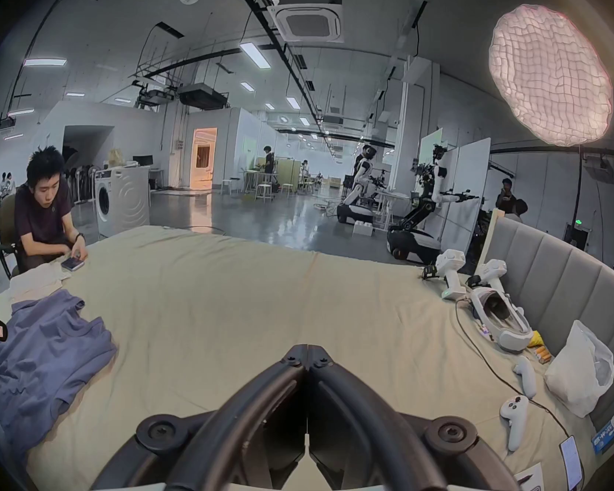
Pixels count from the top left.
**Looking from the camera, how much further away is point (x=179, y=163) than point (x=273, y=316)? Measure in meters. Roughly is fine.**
It's 5.8 meters farther away.

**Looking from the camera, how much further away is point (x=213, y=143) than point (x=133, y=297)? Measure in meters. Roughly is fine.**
It's 5.9 meters farther away.

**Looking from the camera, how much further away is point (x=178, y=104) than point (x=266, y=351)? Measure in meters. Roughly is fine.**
It's 4.8 meters farther away.

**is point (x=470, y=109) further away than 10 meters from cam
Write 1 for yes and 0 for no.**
0

